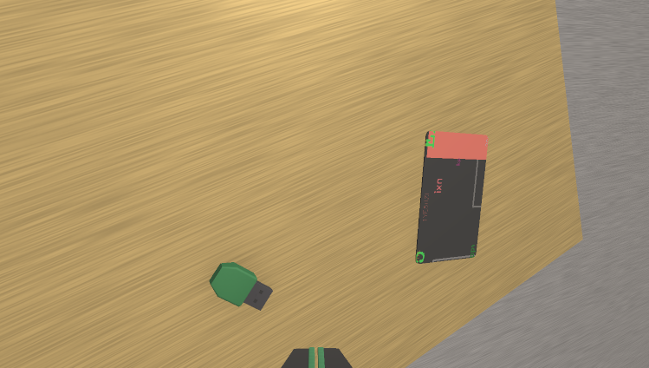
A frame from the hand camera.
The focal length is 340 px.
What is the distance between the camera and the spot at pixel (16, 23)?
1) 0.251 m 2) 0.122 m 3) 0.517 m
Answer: 2) 0.122 m
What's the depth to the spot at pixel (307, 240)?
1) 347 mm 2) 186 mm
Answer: 2) 186 mm
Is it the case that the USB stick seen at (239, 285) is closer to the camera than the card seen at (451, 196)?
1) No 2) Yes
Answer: 2) Yes
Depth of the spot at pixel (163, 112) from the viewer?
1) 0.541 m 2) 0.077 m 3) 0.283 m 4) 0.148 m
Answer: 4) 0.148 m
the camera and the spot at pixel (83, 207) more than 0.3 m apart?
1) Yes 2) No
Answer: 2) No
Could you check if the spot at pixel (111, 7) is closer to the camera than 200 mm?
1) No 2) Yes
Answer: 2) Yes
